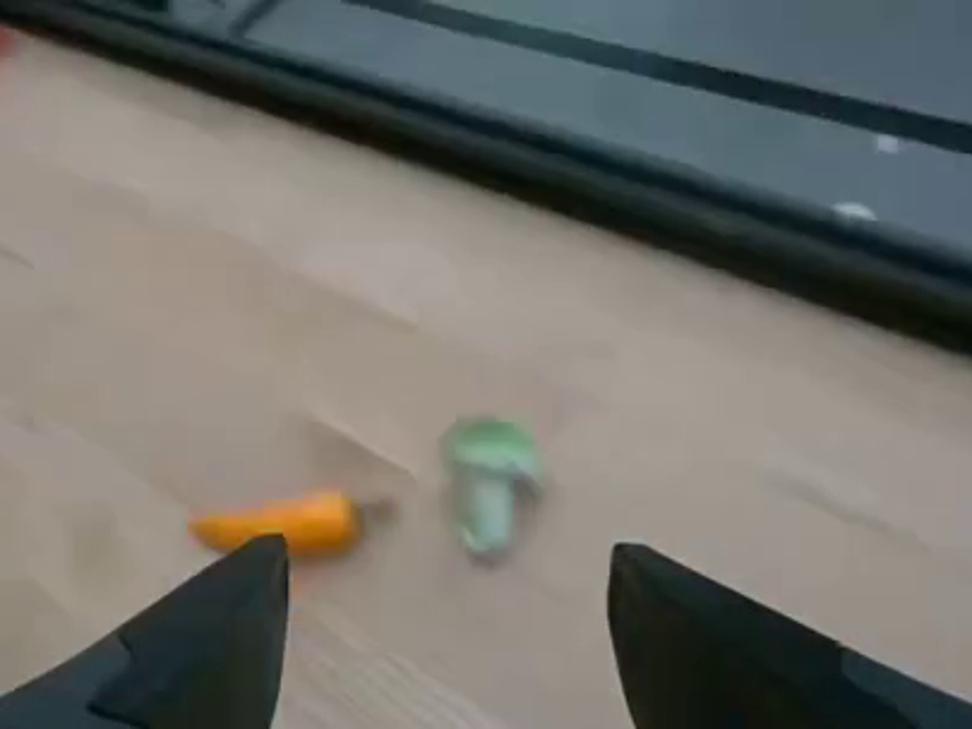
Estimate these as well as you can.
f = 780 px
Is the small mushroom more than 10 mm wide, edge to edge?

Yes.

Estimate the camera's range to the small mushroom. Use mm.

The distance between the lens and the small mushroom is 239 mm.

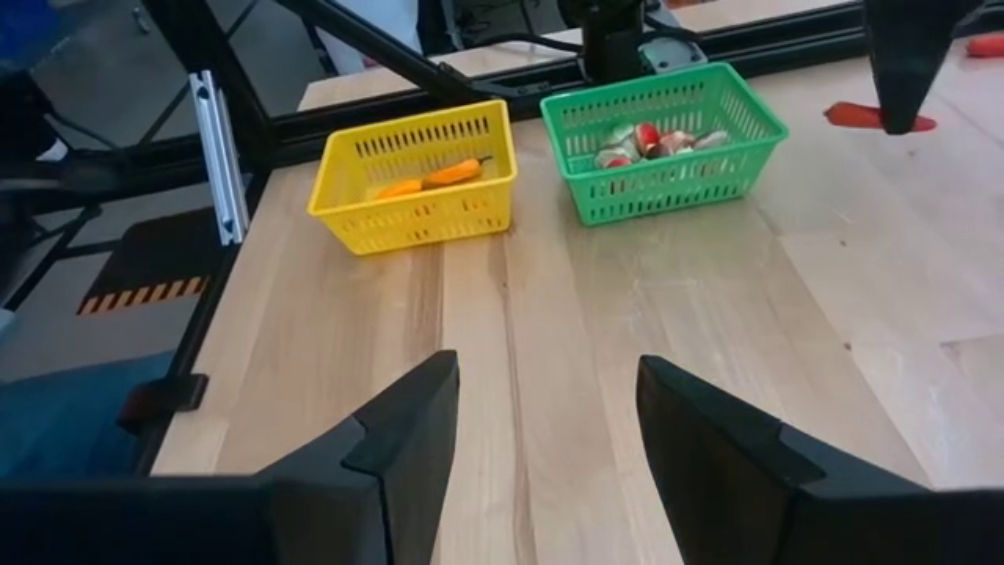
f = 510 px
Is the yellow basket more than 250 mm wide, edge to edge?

No.

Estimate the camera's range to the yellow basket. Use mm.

The distance between the lens and the yellow basket is 445 mm.

